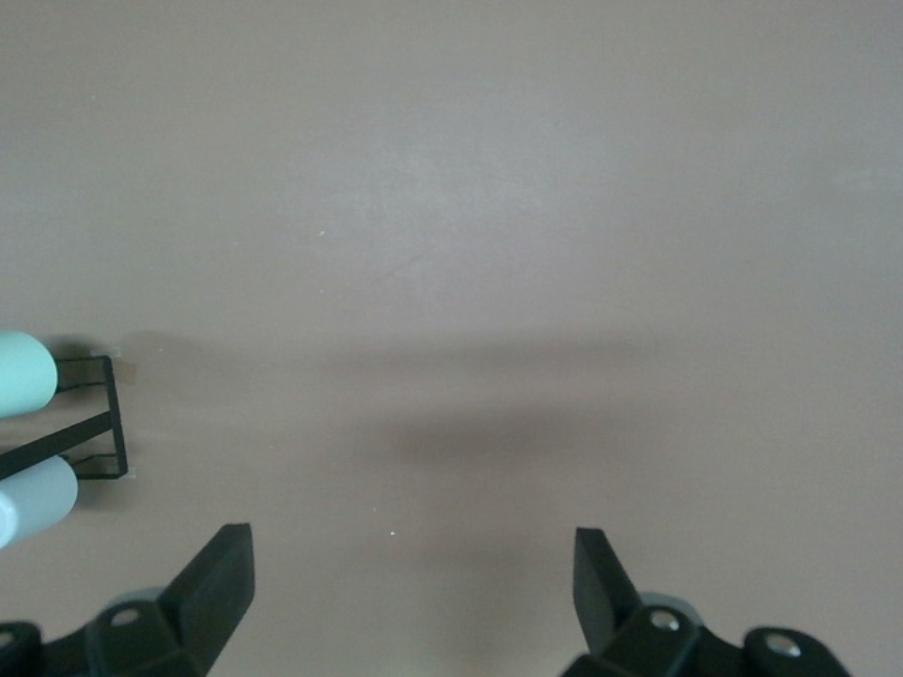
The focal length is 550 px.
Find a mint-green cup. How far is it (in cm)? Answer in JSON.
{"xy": [21, 370], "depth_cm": 45.8}
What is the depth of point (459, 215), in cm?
54.6
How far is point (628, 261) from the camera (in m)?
0.552
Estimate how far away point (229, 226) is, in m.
0.549
